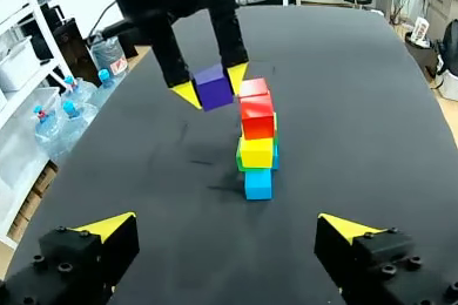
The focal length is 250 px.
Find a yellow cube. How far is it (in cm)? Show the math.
Position in the image: (256, 151)
Edge pixels: (240, 153), (273, 153)
Apparent size = 273 - 240 = 33 px
Real size ≈ 3.3 cm
Depth = focal length * real size / apparent size = 250 * 3.3 / 33 = 25.0 cm
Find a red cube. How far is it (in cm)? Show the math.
Position in the image: (256, 109)
Edge pixels: (255, 96), (259, 138)
Apparent size = sqrt((259 - 255)^2 + (138 - 96)^2) = 42 px
Real size ≈ 4.1 cm
Depth = focal length * real size / apparent size = 250 * 4.1 / 42 = 24.4 cm
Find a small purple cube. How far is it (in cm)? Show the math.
Position in the image: (211, 81)
Edge pixels: (207, 70), (219, 105)
Apparent size = sqrt((219 - 207)^2 + (105 - 70)^2) = 37 px
Real size ≈ 3.6 cm
Depth = focal length * real size / apparent size = 250 * 3.6 / 37 = 24.3 cm
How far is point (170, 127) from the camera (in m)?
0.406
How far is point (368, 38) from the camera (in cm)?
53.6
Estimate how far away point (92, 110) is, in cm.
115.0
